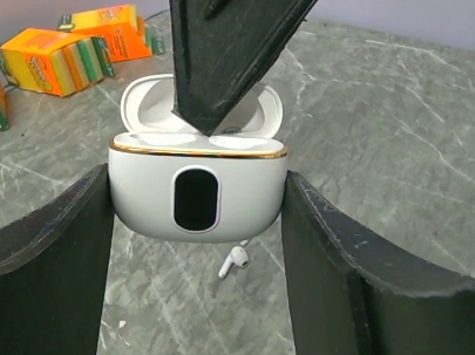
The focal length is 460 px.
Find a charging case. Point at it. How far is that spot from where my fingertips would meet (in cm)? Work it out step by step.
Where the fingertips would meet: at (203, 180), depth ≈ 14.9 cm
Charging case: at (184, 186), depth ≈ 12.7 cm
Ahead = object depth - fingertip depth = 12.7 - 14.9 = -2.2 cm
Right of the fingertips ≈ -0.4 cm
Down from the fingertips ≈ -0.1 cm
Straight-line distance = √(ahead² + right² + down²) = √((-2.2)² + (-0.4)² + (-0.1)²) = 2.2 cm
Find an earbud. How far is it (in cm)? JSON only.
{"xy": [237, 258], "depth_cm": 40.3}
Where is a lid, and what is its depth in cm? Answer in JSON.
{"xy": [148, 96], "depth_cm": 15.2}
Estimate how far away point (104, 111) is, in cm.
63.7
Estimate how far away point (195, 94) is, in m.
0.140
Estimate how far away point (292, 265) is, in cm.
12.1
